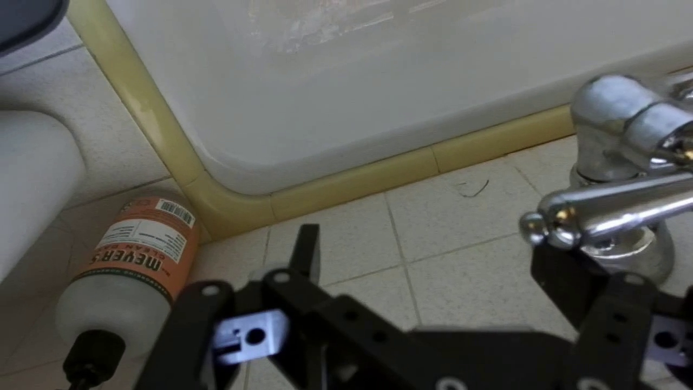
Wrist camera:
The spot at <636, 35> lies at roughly 33.9 centimetres from the camera.
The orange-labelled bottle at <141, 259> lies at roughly 26.3 centimetres from the camera.
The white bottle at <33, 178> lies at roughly 25.1 centimetres from the camera.
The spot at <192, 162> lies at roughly 33.1 centimetres from the camera.
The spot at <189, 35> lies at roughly 33.8 centimetres from the camera.
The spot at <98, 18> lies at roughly 26.7 centimetres from the camera.
